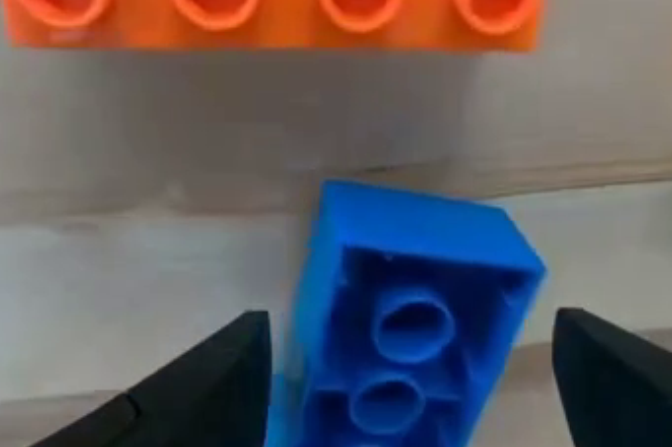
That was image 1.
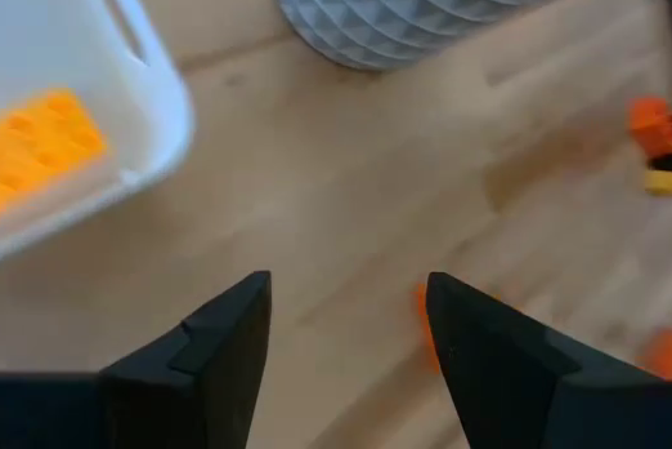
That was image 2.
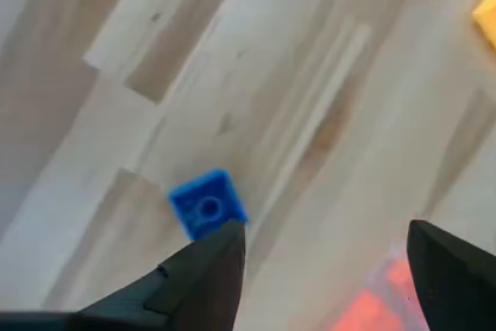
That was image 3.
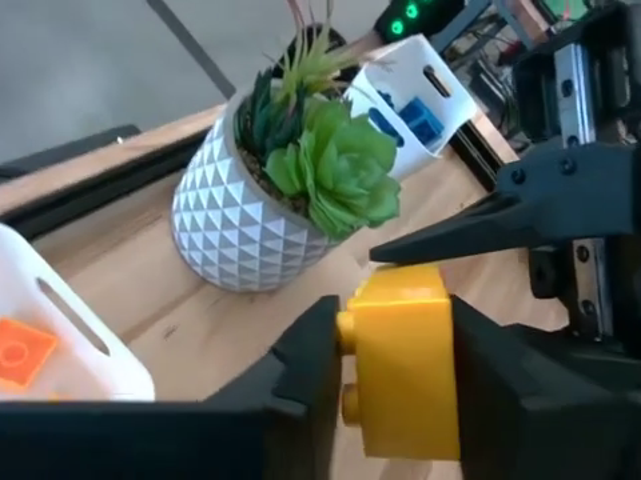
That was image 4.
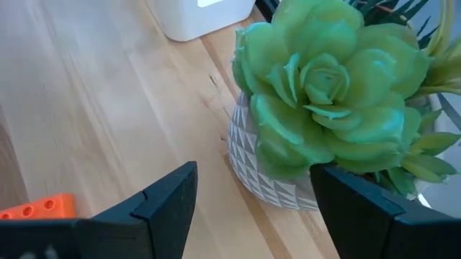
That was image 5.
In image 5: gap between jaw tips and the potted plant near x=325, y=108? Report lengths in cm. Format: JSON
{"result_cm": 4}
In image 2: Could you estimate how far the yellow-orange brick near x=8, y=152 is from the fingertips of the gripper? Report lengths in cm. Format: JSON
{"result_cm": 15}
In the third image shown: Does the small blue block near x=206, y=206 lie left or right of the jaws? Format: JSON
{"result": "left"}
